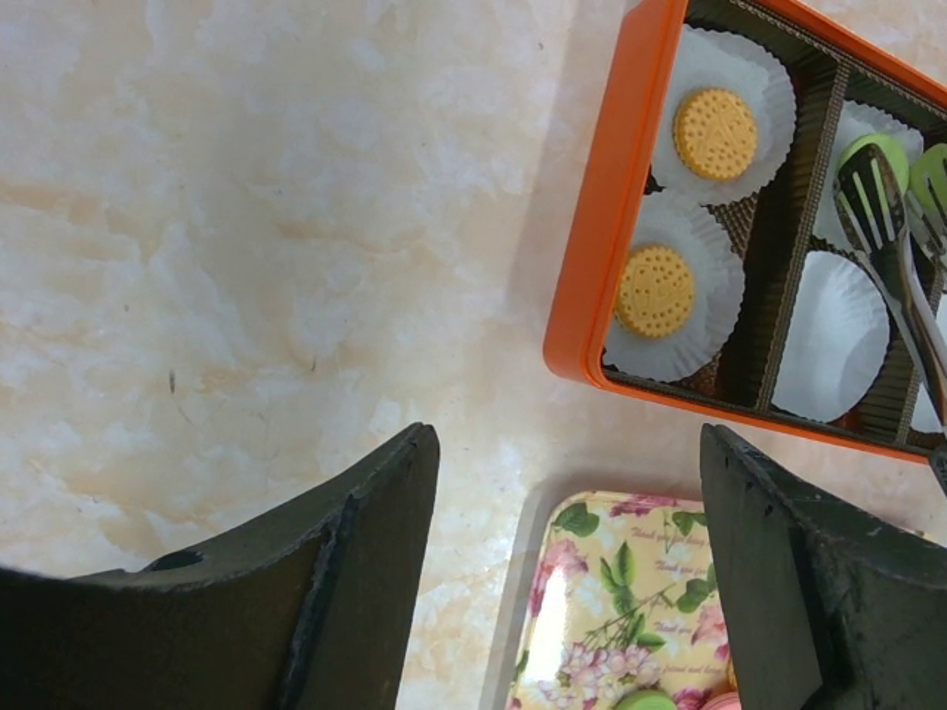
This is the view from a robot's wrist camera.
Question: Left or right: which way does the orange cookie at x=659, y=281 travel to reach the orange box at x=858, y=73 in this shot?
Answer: right

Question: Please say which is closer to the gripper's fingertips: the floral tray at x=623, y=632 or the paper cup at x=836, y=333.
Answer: floral tray

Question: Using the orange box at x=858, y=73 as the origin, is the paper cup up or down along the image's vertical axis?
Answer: down

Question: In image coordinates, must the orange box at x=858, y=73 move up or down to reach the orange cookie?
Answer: down

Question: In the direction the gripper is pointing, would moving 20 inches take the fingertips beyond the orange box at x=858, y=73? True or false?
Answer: true

